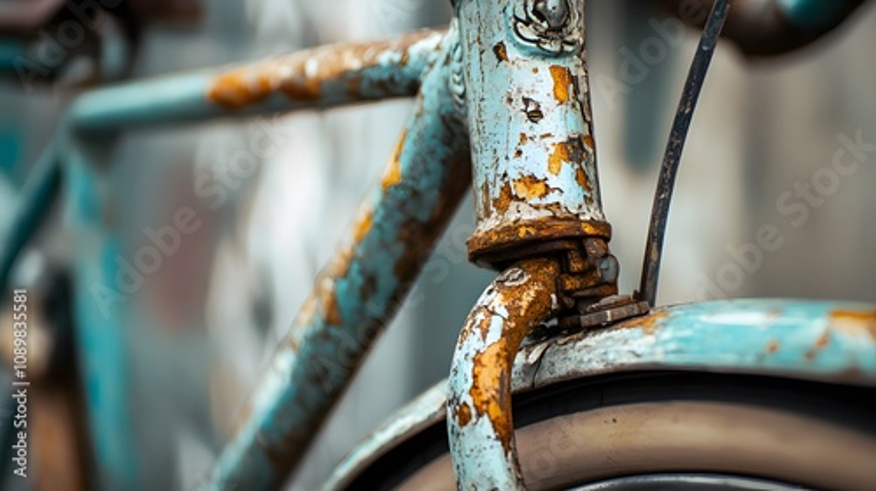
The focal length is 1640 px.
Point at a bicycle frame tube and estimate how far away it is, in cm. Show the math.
Pixel: (265, 86)
Edges: (69, 114), (437, 55)
Apparent size = sqrt((437 - 69)^2 + (114 - 55)^2) = 373 px
Physical size ≈ 28.0 cm
Depth = focal length * physical size / apparent size = 1640 * 28.0 / 373 = 123.1 cm
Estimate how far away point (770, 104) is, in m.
1.482
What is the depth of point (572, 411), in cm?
91.2
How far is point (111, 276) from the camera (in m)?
1.593
